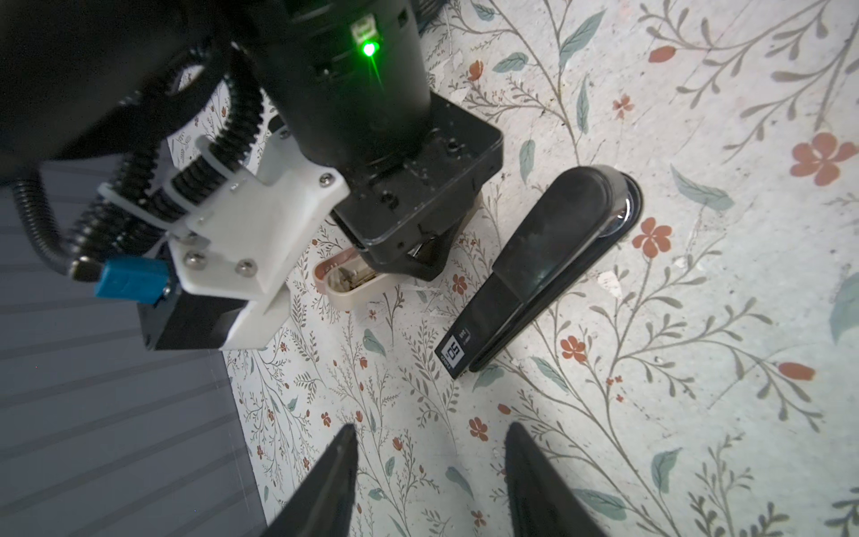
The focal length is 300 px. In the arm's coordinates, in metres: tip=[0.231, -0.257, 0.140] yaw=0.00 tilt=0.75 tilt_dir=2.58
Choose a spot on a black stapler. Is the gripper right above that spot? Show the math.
Black stapler: at (548, 279)
Where the gripper would land: (550, 336)
Offset right in the picture ≈ 0.014 m
Offset up in the picture ≈ 0.042 m
Picture right, in the arm's axes = (cos(yaw), sin(yaw)) = (cos(0.00), sin(0.00)) = (1.000, 0.000)
Picture up, in the arm's axes = (-sin(yaw), cos(yaw)) = (0.000, 1.000)
Move = offset right * picture right + offset up * picture up = 0.014 * (1.000, 0.000) + 0.042 * (0.000, 1.000) = (0.014, 0.042) m
Target = tip + move = (0.231, -0.257) + (0.014, 0.042) = (0.245, -0.215) m
Distance to move = sqrt(0.014^2 + 0.042^2) = 0.044 m
Lined up (within 0.02 m)? 0.044 >= 0.02, so no
